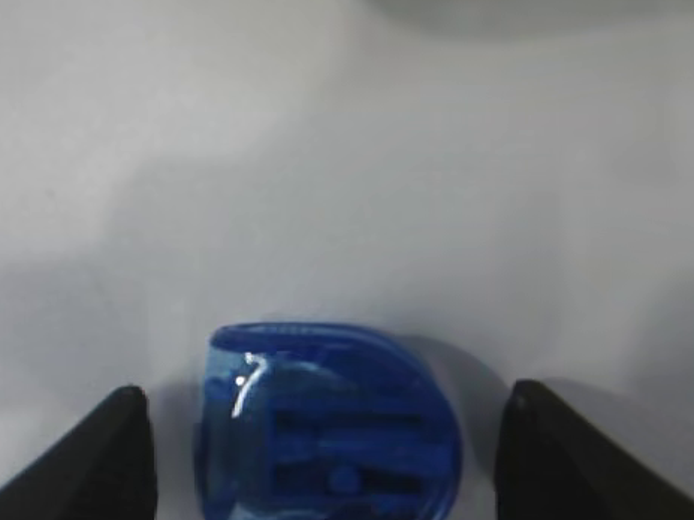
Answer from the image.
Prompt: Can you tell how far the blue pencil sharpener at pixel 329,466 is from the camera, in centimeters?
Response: roughly 11.2cm

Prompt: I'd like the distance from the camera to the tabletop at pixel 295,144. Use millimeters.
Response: roughly 127mm

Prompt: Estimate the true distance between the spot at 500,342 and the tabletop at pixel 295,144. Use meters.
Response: roughly 0.049m

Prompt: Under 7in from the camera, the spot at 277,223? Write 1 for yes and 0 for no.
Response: 1

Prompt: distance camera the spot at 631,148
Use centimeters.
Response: roughly 12.7cm

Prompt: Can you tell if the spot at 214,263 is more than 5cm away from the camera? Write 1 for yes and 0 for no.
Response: 1

